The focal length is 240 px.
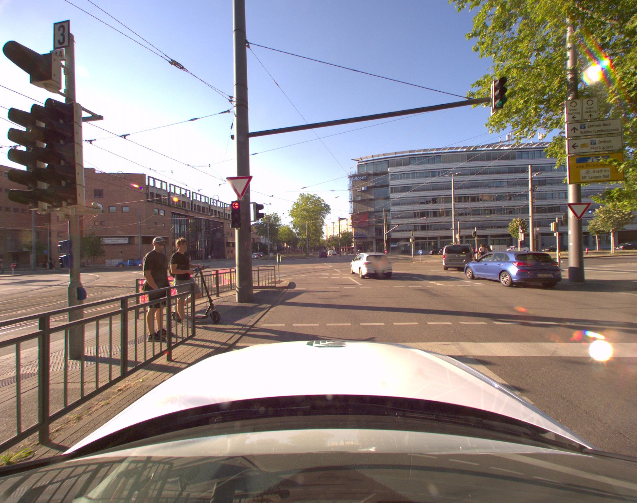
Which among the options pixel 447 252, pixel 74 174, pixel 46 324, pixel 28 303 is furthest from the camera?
pixel 447 252

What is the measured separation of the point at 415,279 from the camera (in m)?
12.4

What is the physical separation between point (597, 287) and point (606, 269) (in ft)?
27.9

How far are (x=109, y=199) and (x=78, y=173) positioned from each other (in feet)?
217

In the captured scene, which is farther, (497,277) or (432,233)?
(432,233)

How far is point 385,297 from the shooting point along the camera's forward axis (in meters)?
7.77

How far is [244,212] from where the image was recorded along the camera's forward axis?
756 centimetres

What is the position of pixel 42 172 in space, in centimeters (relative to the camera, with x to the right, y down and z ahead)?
(-398, -109, 338)

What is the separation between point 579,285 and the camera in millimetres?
9492

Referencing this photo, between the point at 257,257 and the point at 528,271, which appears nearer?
the point at 528,271

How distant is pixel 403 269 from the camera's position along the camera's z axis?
1829cm

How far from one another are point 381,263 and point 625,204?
1024cm

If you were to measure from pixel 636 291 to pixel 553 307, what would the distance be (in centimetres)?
473

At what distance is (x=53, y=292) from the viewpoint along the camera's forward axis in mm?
11695

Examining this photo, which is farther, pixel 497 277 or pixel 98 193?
pixel 98 193

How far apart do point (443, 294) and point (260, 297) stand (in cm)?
628

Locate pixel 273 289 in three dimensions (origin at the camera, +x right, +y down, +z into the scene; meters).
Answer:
(-2.09, 1.62, 10.02)

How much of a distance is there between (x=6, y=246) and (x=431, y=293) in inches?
3335

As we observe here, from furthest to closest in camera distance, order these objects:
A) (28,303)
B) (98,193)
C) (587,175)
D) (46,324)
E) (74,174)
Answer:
1. (98,193)
2. (587,175)
3. (28,303)
4. (46,324)
5. (74,174)

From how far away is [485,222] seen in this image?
57309mm

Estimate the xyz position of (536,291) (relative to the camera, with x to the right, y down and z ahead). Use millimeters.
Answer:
(7542, 1453, 8433)

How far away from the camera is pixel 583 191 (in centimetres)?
5688

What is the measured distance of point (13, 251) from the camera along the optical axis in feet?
169
